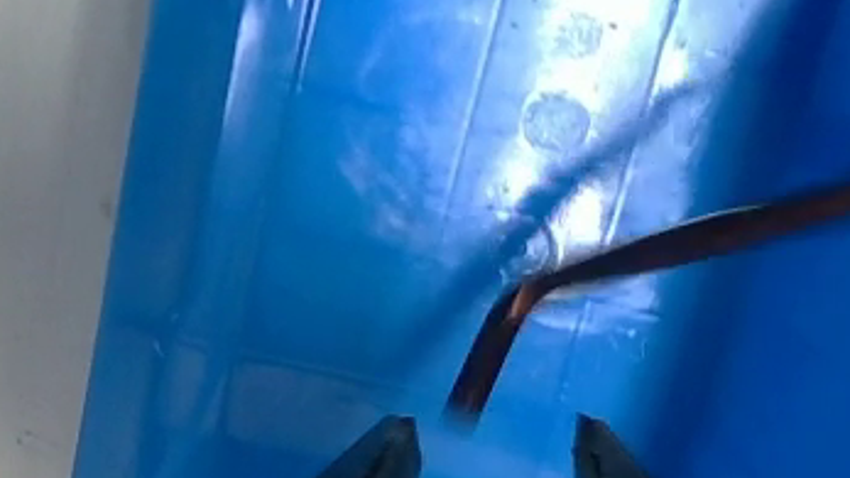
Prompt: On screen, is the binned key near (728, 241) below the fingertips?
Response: No.

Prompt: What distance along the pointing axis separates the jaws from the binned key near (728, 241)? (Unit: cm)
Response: About 9.6cm along the axis.

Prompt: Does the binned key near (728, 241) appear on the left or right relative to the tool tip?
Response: That's right.

